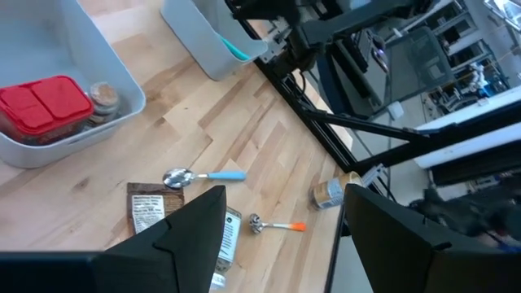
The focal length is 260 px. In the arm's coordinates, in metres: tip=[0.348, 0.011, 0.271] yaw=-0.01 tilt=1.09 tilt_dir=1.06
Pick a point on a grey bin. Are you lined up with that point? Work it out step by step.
Grey bin: pixel (199, 19)
Spot straight below the gripper: (100, 264)
Gap right in the picture: about 0.029 m
Gap up in the picture: about 0.391 m
Picture right, in the arm's axes = (cos(yaw), sin(yaw)) = (cos(-0.01), sin(-0.01)) = (1.000, -0.010)
Picture up, in the arm's axes = (-sin(yaw), cos(yaw)) = (0.010, 1.000)
Move = gap right * picture right + gap up * picture up = 0.029 * (1.000, -0.010) + 0.391 * (0.010, 1.000) = (0.033, 0.391) m
Goal = tip + move = (0.348, 0.011) + (0.033, 0.391) = (0.381, 0.402) m
Distance to move = sqrt(0.033^2 + 0.391^2) = 0.392 m
Lined up (within 0.02 m)? 0.392 >= 0.02, so no
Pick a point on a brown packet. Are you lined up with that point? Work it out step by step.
Brown packet: pixel (155, 200)
Spot straight below the gripper: (100, 264)
Gap right in the picture: about 0.044 m
Gap up in the picture: about 0.083 m
Picture right, in the arm's axes = (cos(yaw), sin(yaw)) = (cos(-0.01), sin(-0.01)) = (1.000, -0.010)
Picture up, in the arm's axes = (-sin(yaw), cos(yaw)) = (0.010, 1.000)
Move = gap right * picture right + gap up * picture up = 0.044 * (1.000, -0.010) + 0.083 * (0.010, 1.000) = (0.045, 0.083) m
Goal = tip + move = (0.348, 0.011) + (0.045, 0.083) = (0.393, 0.094) m
Distance to move = sqrt(0.045^2 + 0.083^2) = 0.094 m
Lined up (within 0.02 m)? 0.094 >= 0.02, so no
